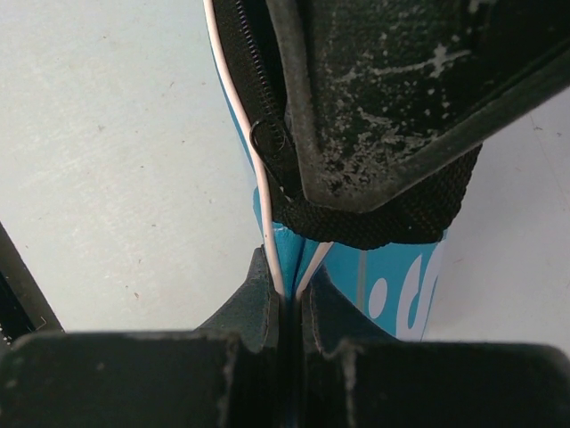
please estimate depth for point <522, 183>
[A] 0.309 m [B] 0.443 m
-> A
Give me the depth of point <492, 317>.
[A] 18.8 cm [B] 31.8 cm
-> B
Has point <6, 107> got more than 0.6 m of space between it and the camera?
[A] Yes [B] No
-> B
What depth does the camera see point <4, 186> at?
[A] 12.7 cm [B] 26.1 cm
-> B
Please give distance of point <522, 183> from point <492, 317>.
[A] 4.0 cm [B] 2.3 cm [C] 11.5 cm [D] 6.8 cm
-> C
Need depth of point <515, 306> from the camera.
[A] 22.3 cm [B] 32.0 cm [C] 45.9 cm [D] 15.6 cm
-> B
